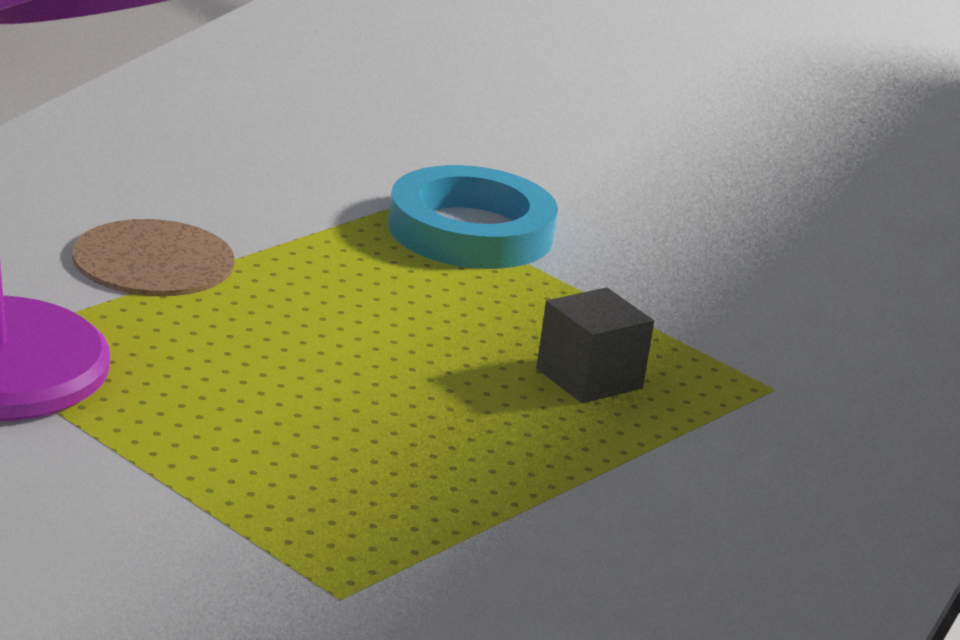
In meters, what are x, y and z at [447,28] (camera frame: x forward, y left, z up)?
(1.962, 0.027, 0.244)

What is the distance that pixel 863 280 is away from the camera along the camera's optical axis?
161.7 centimetres

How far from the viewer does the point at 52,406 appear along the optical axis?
1324 millimetres

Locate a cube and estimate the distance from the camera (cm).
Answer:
[594,344], 139.8 cm

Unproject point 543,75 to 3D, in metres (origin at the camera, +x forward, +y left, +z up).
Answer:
(1.892, -0.051, 0.197)

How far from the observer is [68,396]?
1329 millimetres

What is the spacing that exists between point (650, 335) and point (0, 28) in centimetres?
319.7

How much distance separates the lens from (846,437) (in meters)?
1.417

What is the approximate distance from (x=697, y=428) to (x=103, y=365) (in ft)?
1.159

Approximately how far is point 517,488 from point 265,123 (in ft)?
1.694

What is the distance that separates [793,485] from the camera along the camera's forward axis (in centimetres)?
135.9

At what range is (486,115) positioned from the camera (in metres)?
1.803

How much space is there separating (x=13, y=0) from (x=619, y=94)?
836 mm

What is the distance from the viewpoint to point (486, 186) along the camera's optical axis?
1.638 meters

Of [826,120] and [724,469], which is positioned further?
[826,120]

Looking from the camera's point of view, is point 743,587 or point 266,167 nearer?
point 743,587

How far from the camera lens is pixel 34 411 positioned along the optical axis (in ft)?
4.325

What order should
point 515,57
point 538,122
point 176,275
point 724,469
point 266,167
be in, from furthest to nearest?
point 515,57, point 538,122, point 266,167, point 176,275, point 724,469
